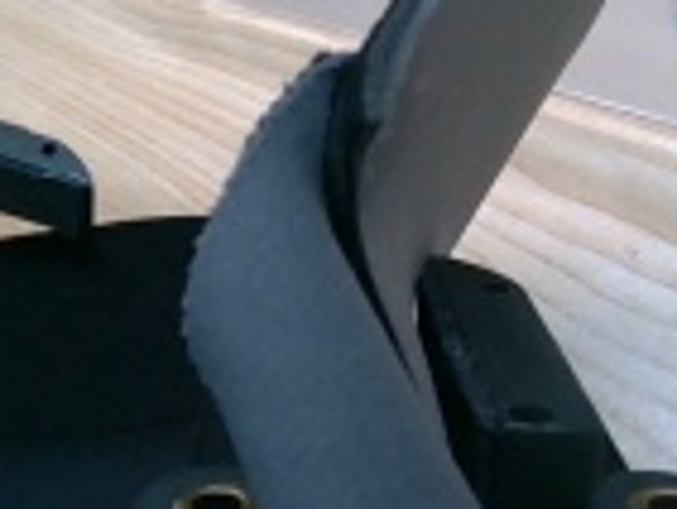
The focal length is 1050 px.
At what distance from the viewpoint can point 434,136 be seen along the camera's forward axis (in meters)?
0.117

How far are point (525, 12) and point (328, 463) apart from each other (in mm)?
74

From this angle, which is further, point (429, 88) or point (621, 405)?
point (621, 405)

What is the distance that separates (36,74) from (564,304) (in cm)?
27.0

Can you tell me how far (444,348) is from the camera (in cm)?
9.6

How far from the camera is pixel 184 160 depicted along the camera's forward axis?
35.2cm

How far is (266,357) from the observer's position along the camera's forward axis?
3.12 inches

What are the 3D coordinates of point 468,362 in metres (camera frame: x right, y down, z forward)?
(0.011, 0.010, 0.093)

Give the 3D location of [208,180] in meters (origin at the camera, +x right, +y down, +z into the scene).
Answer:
(-0.042, -0.024, 0.341)

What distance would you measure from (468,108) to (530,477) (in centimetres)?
5.5

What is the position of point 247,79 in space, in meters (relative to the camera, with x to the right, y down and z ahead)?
(-0.033, -0.062, 0.371)

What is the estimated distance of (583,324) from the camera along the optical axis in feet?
0.807

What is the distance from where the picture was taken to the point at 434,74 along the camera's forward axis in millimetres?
108

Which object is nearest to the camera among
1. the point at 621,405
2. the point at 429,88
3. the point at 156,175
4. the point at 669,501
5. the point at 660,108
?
the point at 669,501

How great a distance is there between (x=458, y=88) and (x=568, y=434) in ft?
0.163

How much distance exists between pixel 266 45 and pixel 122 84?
0.061 meters

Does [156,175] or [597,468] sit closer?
[597,468]

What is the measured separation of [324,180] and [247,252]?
0.013 meters

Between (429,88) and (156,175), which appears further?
(156,175)

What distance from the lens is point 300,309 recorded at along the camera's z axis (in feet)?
0.267

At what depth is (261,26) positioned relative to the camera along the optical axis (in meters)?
0.391

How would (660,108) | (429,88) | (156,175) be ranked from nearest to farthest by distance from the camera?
(429,88)
(660,108)
(156,175)

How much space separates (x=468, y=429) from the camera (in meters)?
0.086
